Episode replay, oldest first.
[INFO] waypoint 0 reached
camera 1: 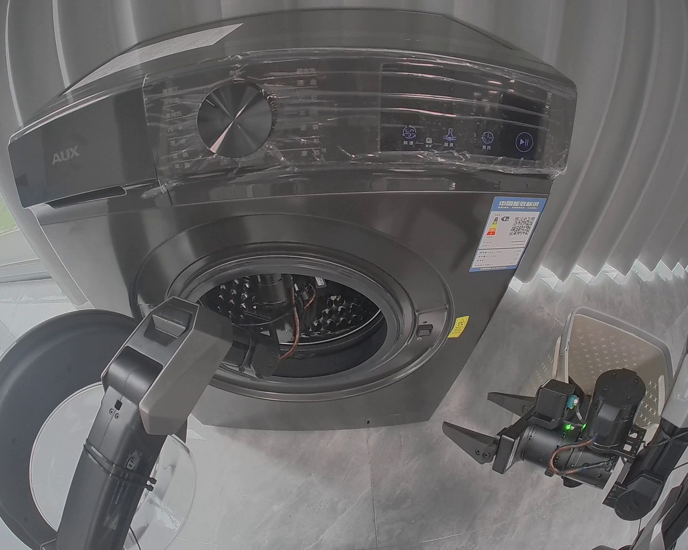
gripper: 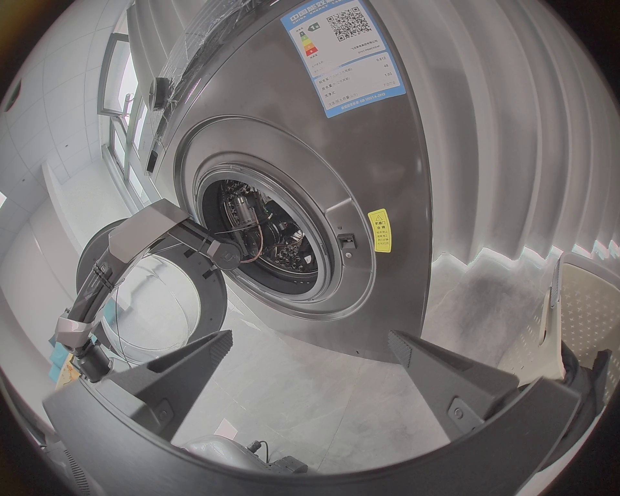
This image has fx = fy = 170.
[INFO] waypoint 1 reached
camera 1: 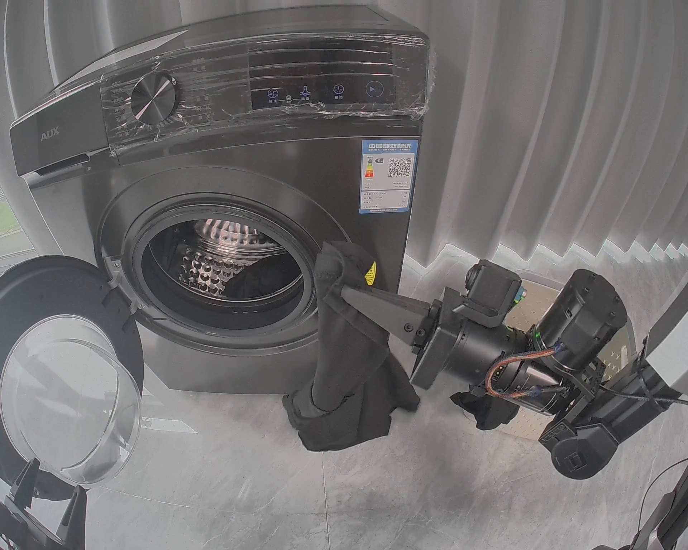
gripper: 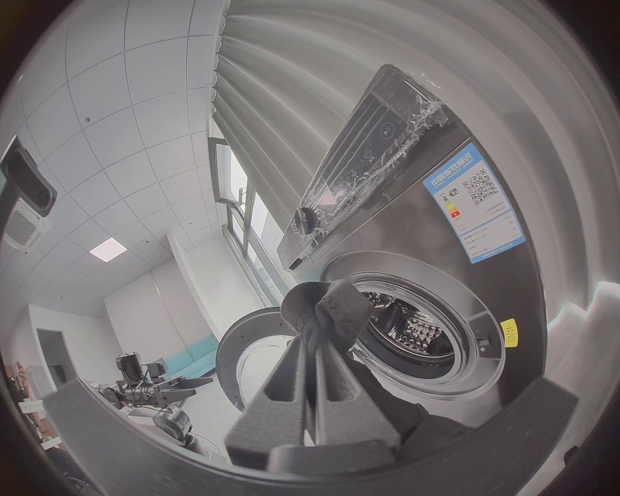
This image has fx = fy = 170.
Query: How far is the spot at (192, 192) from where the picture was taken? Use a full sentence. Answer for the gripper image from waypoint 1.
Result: The spot at (192, 192) has a depth from the camera of 2394 mm.
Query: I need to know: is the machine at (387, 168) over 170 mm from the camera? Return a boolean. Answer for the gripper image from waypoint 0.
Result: false
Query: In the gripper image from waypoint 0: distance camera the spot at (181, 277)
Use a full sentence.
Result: The camera sees the spot at (181, 277) at a depth of 363 mm.
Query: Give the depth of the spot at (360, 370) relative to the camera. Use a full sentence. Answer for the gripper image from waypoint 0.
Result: Relative to the camera, the spot at (360, 370) sits at a depth of 440 mm.
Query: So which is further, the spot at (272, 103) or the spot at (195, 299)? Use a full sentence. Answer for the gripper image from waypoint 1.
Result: Checking the spot at (272, 103) against the spot at (195, 299), the farther from the camera turns out to be the spot at (195, 299).
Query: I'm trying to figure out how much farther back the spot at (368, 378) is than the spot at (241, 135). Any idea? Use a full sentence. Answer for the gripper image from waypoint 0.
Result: The range offset of the spot at (368, 378) beyond the spot at (241, 135) is 241 mm.
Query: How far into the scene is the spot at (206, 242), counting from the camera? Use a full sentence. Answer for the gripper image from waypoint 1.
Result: From the lens, the spot at (206, 242) is about 3802 mm away.
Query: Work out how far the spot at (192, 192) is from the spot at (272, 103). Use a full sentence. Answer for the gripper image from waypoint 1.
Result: The distance from the spot at (192, 192) to the spot at (272, 103) is 2364 mm.
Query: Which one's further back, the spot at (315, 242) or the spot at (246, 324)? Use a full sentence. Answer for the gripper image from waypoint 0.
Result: Between the spot at (315, 242) and the spot at (246, 324), the one lying at greater depth is the spot at (246, 324).
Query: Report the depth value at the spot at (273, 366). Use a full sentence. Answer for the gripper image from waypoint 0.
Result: The distance between the lens and the spot at (273, 366) is 553 mm.
